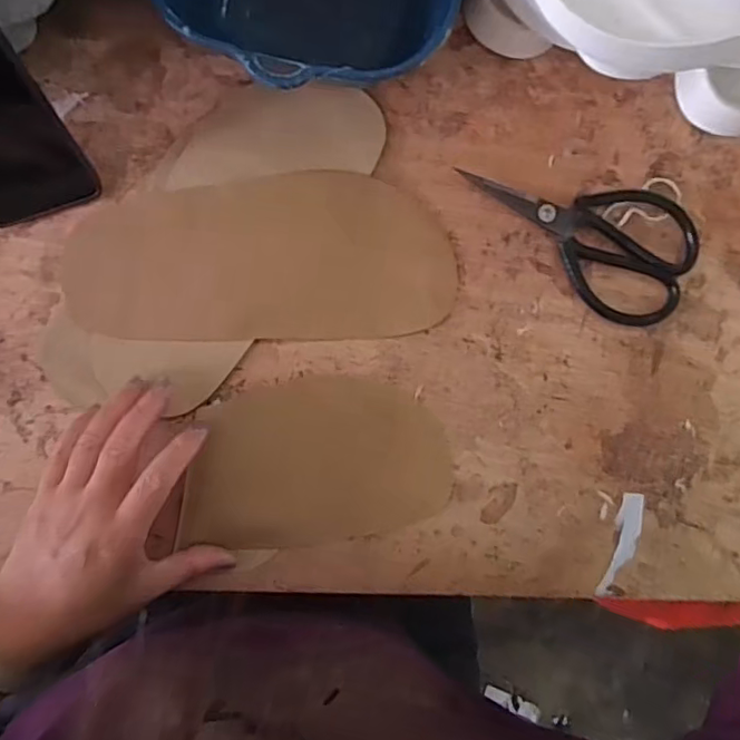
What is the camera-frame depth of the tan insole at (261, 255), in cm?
42.8
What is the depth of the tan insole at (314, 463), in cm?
42.4
